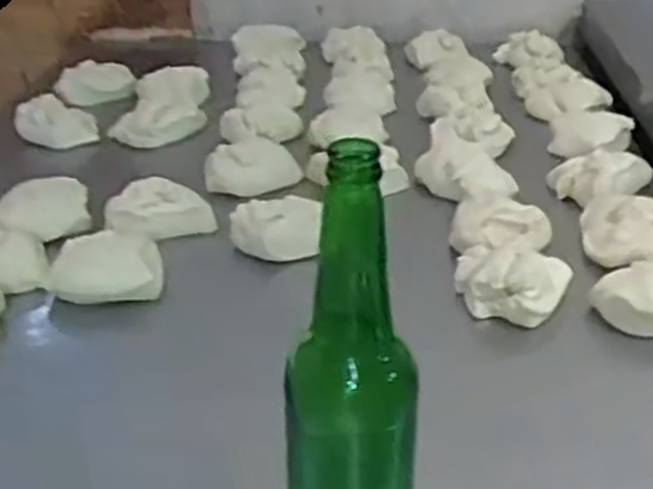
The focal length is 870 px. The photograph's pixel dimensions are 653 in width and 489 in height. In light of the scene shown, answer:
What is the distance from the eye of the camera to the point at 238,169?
3.110ft

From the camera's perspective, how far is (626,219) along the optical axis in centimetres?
83.6

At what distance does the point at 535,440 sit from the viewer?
72.5 cm

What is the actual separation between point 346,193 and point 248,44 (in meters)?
0.90

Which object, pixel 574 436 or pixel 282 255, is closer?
pixel 574 436

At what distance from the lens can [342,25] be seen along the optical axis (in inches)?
53.07

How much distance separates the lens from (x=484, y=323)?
763mm

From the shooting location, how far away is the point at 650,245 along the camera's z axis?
82.1 centimetres

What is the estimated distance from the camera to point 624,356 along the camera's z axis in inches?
29.35

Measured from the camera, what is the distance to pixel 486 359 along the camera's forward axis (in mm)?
768

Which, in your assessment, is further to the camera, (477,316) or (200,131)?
(200,131)

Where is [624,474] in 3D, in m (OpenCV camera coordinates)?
(0.243, 0.188, 0.699)

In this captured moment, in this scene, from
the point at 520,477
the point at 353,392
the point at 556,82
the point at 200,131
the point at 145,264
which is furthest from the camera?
the point at 556,82

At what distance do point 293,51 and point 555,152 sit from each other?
43.3cm

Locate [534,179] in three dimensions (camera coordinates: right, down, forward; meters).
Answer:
(0.239, -0.076, 0.992)

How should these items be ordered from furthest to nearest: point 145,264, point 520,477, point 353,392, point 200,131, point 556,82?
point 556,82
point 200,131
point 145,264
point 520,477
point 353,392

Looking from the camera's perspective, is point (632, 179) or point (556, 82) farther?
point (556, 82)

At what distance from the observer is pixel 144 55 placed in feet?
4.60

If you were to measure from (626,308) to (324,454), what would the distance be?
358 millimetres

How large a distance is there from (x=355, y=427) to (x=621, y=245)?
450 mm

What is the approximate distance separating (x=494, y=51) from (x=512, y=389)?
697 mm

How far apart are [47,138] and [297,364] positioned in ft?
2.27

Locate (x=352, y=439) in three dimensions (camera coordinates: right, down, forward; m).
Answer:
(0.015, 0.109, 0.483)
